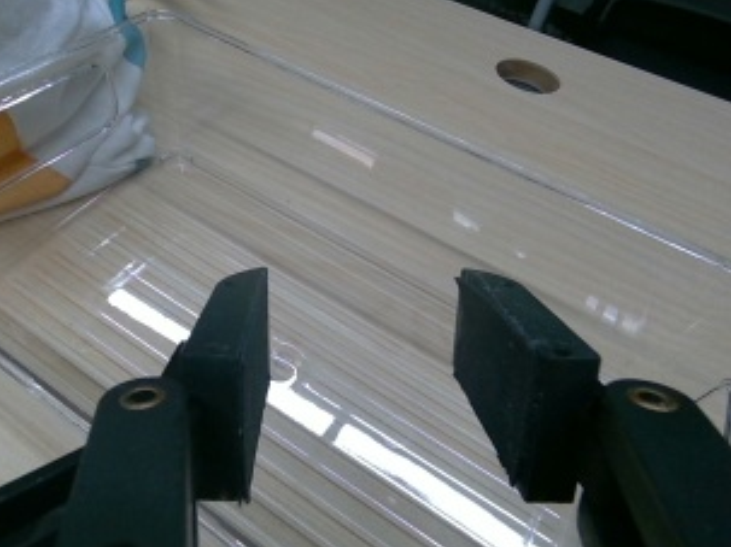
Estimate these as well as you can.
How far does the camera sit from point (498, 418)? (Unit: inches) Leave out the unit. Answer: 3.4
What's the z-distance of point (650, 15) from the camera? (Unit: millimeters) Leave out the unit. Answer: 1025
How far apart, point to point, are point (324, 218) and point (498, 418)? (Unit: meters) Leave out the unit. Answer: 0.197
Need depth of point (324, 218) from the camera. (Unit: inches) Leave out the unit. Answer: 10.7
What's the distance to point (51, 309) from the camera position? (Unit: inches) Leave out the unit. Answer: 8.1
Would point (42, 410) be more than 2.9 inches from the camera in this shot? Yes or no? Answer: yes
